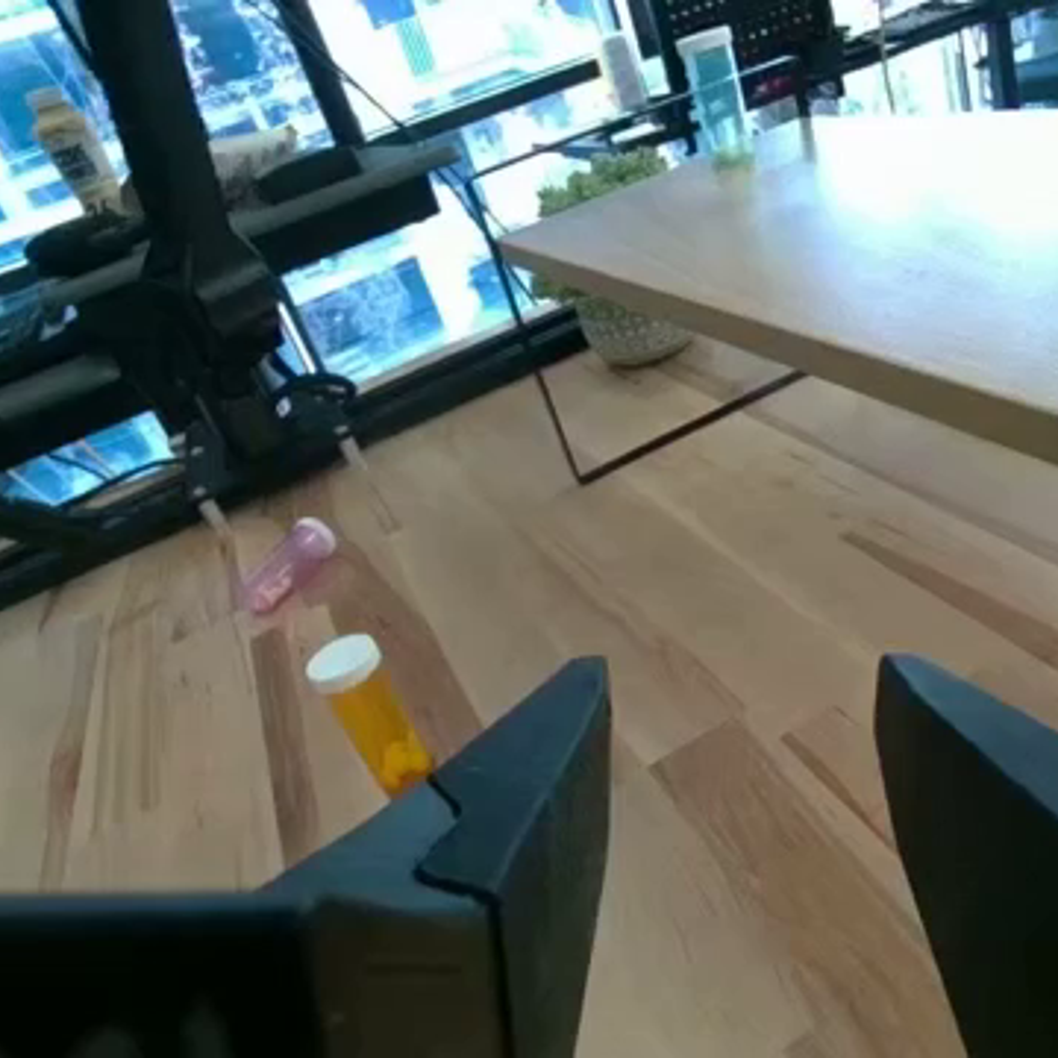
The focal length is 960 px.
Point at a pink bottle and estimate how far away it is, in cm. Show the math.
Location: (307, 548)
Endpoints: (245, 606), (324, 527)
Size in pixels = sqrt((324 - 245)^2 + (606 - 527)^2) = 112 px
Physical size: about 6.3 cm
Depth = focal length * physical size / size in pixels = 960 * 6.3 / 112 = 54.0 cm
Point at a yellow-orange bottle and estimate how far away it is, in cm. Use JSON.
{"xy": [345, 671], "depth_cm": 34.1}
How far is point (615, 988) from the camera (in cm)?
27.0
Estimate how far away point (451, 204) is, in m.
1.086
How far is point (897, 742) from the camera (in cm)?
9.8
